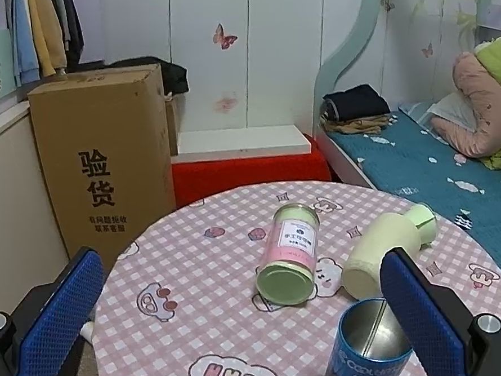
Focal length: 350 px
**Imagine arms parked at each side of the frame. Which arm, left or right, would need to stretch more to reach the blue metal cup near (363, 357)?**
Left.

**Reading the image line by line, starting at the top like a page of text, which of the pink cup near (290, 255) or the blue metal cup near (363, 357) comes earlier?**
The pink cup.

